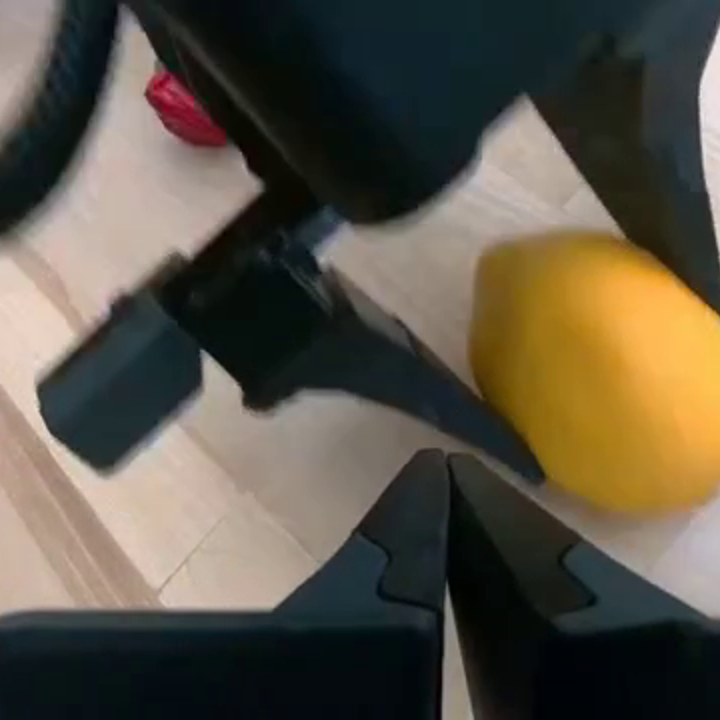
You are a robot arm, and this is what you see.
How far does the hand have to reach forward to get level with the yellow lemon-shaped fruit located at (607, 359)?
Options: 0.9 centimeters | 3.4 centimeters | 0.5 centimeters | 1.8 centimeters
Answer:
3.4 centimeters
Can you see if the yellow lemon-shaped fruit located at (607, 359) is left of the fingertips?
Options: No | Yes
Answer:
No
